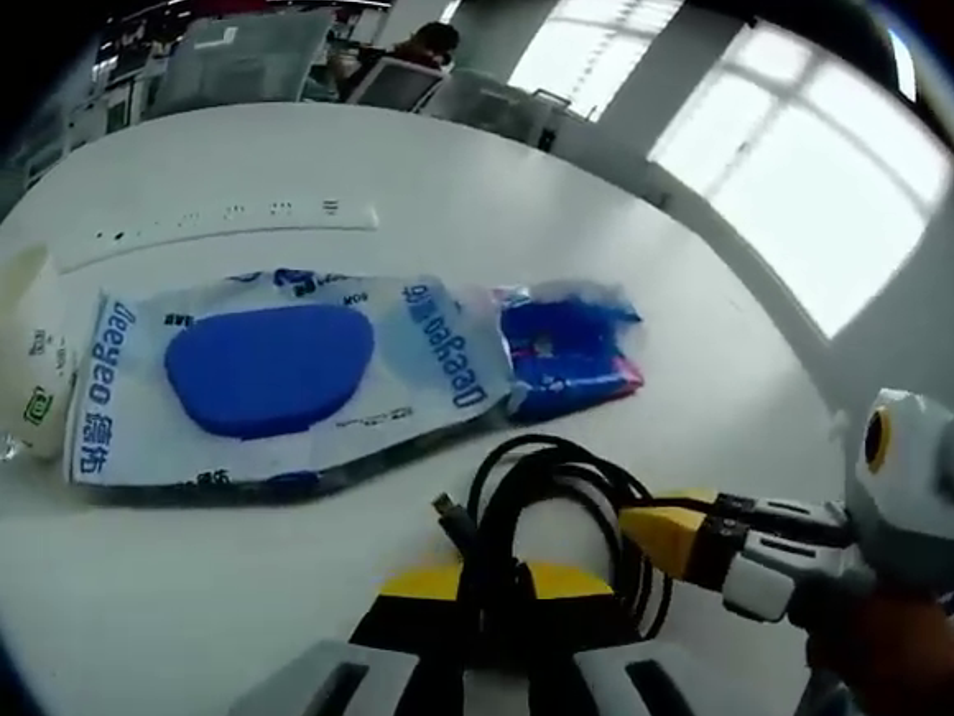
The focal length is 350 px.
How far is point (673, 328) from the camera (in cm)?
35.5
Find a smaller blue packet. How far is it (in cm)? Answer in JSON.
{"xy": [568, 346], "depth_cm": 22.6}
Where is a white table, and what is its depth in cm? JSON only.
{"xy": [329, 162], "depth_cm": 28.7}
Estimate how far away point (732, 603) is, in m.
0.09
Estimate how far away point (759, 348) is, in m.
0.54
